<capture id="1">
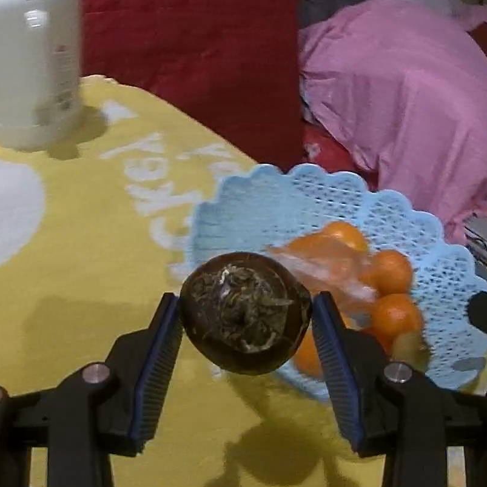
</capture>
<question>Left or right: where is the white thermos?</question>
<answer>Left.</answer>
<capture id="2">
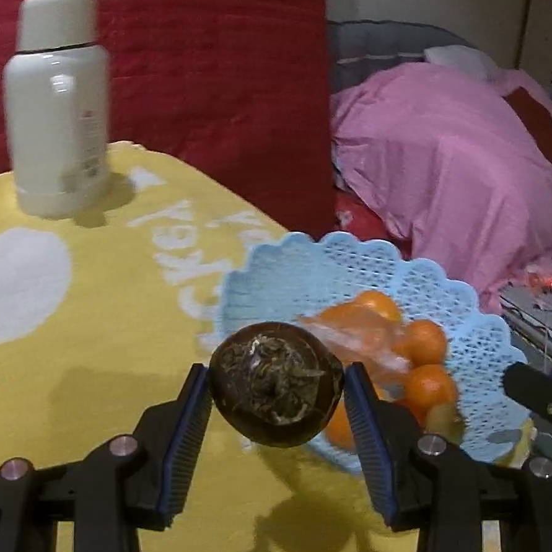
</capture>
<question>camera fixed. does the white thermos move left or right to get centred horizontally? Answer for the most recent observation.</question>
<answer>Right.</answer>
